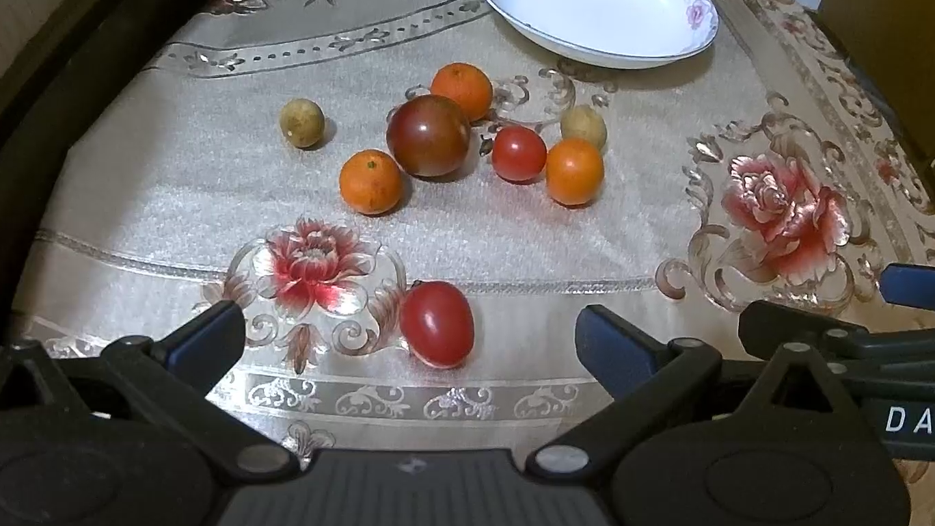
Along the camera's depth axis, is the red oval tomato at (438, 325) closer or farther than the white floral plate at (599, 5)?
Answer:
closer
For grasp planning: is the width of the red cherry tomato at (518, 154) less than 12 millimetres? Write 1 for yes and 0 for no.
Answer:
0
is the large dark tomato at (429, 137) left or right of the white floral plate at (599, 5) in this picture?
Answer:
left
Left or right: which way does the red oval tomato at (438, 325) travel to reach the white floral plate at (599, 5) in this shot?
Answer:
right
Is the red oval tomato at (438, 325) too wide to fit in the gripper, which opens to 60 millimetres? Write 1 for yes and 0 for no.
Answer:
0
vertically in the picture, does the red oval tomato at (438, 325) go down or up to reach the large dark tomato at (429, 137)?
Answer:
up
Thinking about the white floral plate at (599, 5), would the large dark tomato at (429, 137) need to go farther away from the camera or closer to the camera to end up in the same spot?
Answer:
farther
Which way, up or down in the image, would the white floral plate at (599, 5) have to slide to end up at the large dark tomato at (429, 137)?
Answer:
down
